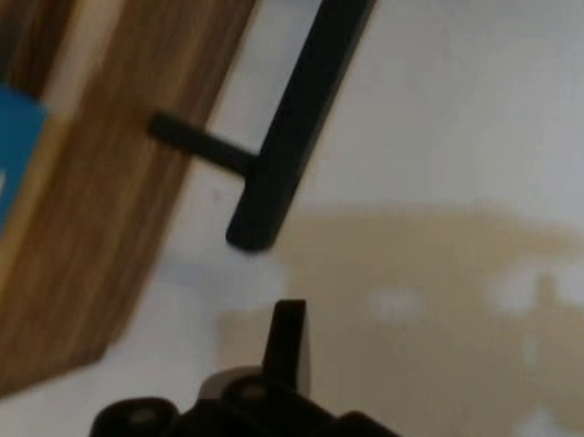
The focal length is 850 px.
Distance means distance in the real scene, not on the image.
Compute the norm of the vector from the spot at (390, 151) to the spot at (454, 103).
That's roughly 3.3 cm.
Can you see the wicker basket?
no
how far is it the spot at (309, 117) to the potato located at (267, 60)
No potato in view, so I can't say.
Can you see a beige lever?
no
